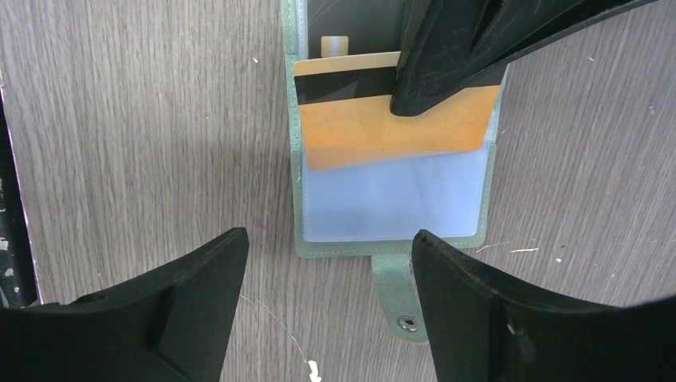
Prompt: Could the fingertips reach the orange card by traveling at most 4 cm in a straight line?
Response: No

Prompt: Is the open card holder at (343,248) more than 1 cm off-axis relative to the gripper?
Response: Yes

